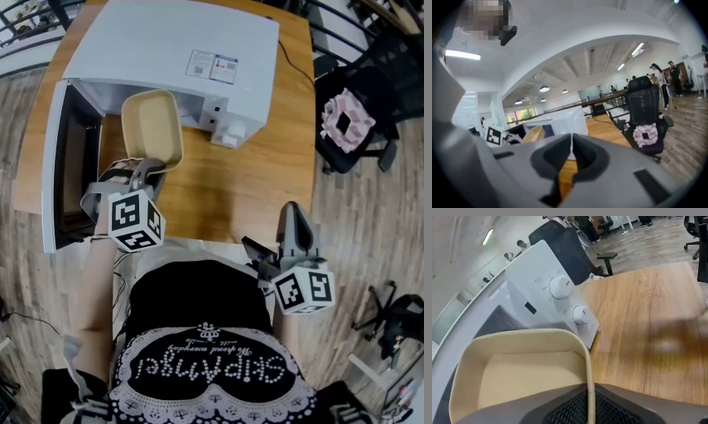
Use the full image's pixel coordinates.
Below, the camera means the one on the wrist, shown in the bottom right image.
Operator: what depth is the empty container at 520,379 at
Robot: Maybe 5.0 inches.
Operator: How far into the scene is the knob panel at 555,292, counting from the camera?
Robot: Around 7.9 inches.
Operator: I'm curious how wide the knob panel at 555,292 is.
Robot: Approximately 1.6 inches.
